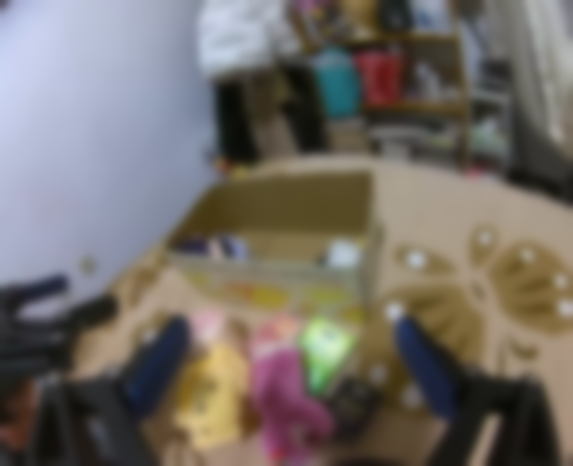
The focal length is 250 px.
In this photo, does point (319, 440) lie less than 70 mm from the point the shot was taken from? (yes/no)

no

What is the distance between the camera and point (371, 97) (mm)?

961

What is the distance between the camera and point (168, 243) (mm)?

301

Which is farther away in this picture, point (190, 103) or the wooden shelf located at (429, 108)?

point (190, 103)

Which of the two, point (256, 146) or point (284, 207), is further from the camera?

point (256, 146)

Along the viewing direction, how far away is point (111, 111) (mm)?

883

